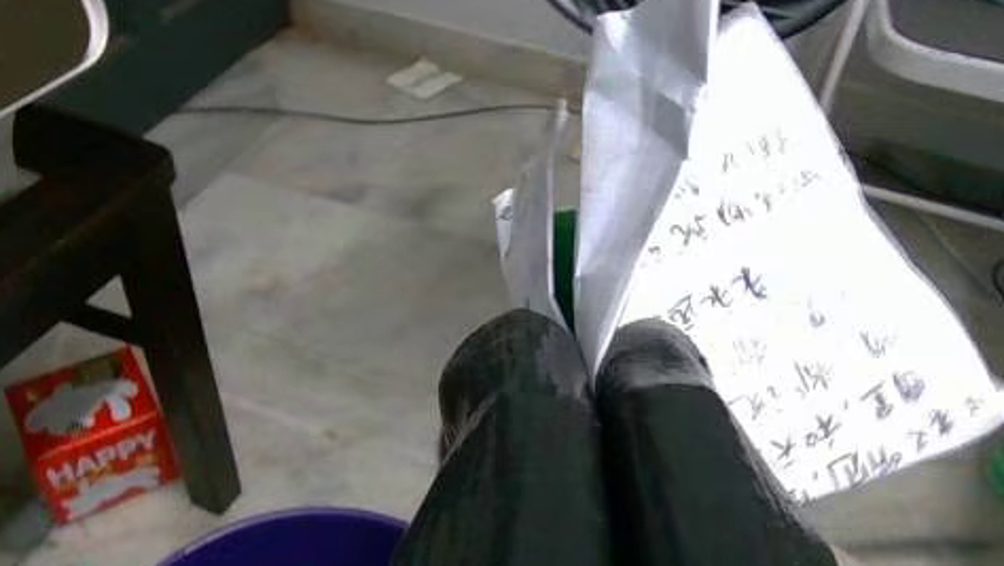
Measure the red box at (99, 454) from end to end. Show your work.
Physical span ≈ 14.8 cm
Edge pixels: (70, 365), (116, 503)
Span in pixels = √((116 - 70)² + (503 - 365)²) = 145 px
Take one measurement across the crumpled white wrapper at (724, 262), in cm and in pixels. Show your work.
Physical span ≈ 6.7 cm
Edge pixels: (591, 60), (867, 479)
Span in pixels = √((867 - 591)² + (479 - 60)²) = 502 px
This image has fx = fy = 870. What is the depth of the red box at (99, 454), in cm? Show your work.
Depth = focal length · physical span / span in pixels = 870 · 14.8 / 145 = 88.8 cm
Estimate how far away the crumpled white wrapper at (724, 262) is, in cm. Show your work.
Depth = focal length · physical span / span in pixels = 870 · 6.7 / 502 = 11.6 cm
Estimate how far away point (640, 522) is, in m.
0.064
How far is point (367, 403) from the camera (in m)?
1.022
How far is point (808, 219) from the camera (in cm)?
12.1
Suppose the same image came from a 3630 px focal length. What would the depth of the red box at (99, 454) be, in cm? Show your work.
Depth = focal length · physical span / span in pixels = 3630 · 14.8 / 145 = 370.5 cm
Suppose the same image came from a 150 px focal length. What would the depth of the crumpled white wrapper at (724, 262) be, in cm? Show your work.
Depth = focal length · physical span / span in pixels = 150 · 6.7 / 502 = 2.0 cm
